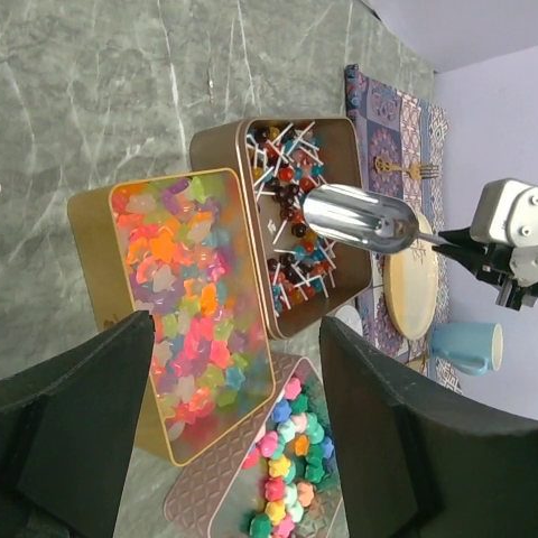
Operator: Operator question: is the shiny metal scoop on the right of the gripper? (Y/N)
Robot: Y
